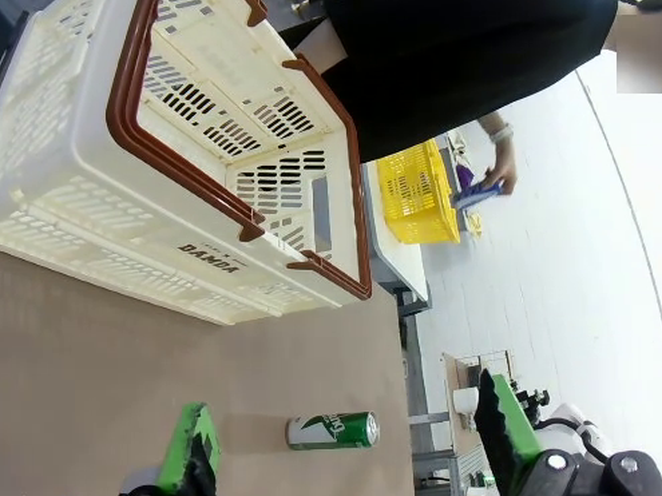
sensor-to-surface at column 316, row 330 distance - 86.1 centimeters
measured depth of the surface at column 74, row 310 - 40.7 centimeters
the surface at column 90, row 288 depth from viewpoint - 43.2 centimeters
